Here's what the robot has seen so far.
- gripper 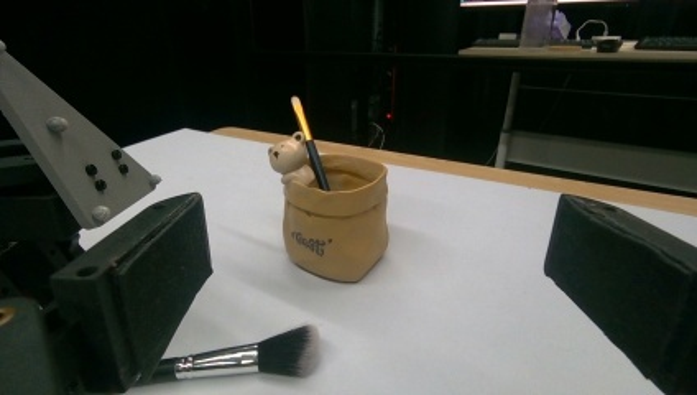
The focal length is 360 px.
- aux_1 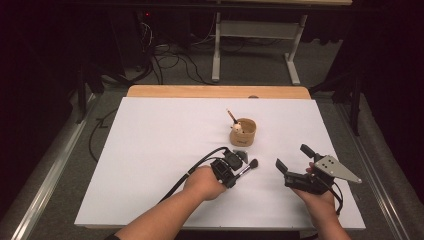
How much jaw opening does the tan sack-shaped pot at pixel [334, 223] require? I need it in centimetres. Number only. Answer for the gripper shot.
7.8
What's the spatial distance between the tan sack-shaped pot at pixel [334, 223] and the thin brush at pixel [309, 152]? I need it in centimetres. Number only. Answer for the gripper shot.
6.1
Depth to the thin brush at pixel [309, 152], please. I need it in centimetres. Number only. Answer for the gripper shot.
27.1
